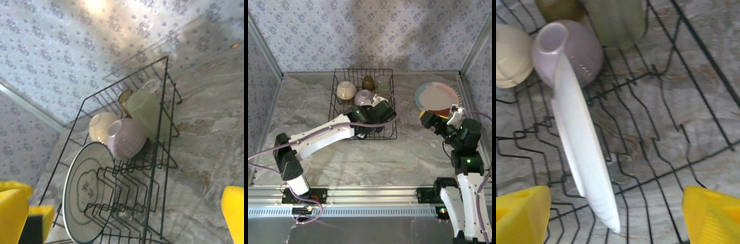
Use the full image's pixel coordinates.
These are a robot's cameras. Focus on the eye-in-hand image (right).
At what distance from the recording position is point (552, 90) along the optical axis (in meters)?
0.367

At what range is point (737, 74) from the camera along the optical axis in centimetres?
29.9

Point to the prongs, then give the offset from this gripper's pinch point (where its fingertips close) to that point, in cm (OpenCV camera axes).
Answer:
[653,70], offset (5.9, -12.1, 23.8)

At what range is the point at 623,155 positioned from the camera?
31.0cm

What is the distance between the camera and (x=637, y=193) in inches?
11.54

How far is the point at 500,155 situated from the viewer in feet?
1.181

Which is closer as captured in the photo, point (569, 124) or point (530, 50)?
point (569, 124)

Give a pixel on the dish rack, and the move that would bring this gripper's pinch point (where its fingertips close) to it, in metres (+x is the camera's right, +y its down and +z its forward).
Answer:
(712,63), offset (0.094, -0.092, 0.104)

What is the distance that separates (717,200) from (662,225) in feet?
0.765

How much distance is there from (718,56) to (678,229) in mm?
262

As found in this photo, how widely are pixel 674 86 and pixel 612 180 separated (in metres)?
0.176

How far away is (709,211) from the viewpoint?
68 millimetres

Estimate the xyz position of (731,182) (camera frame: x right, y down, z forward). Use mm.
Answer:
(153, 82, 269)

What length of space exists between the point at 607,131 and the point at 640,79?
102 mm

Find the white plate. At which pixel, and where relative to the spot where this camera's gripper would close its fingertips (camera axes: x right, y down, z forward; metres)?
[581,147], offset (-0.025, -0.017, 0.051)

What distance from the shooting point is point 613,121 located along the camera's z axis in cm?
32.7

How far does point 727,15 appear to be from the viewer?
32.4 cm

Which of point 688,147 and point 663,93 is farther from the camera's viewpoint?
point 663,93

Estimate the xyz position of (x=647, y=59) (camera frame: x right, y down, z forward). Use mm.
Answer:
(49, -106, 338)

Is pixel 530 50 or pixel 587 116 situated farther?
pixel 530 50
